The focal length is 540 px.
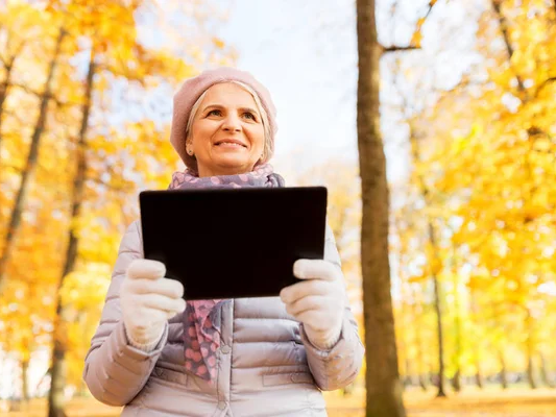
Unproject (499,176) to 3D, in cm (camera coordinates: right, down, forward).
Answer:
(258, -37, 638)

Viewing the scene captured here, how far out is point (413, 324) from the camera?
3094 centimetres

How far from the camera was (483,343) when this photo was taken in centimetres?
2930

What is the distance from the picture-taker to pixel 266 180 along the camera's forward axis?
200 cm

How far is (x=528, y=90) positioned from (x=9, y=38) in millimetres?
11470

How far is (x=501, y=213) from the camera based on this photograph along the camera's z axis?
5.93 meters

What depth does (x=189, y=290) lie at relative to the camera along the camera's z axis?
1604mm

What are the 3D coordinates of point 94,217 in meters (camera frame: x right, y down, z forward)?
(-3.94, 0.19, 11.52)

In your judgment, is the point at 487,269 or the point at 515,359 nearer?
the point at 487,269

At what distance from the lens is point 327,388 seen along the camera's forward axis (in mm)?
1779

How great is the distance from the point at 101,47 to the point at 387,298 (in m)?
4.38

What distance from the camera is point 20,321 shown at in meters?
11.4

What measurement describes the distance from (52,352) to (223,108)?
1139 cm

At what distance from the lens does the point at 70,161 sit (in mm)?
11374

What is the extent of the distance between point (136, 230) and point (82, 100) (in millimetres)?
6625

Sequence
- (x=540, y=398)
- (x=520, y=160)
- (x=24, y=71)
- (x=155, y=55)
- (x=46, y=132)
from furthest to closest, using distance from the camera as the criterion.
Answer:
(x=540, y=398)
(x=24, y=71)
(x=46, y=132)
(x=155, y=55)
(x=520, y=160)

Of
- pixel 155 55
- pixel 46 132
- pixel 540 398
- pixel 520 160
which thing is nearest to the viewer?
pixel 520 160

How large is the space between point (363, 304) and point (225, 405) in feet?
16.7

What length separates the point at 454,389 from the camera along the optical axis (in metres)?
28.0

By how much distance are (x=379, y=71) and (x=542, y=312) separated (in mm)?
14654

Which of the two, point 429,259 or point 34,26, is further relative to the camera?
point 34,26

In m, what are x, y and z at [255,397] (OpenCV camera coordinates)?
(-0.07, 0.60, 1.72)

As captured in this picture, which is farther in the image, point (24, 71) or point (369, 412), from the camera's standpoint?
point (24, 71)
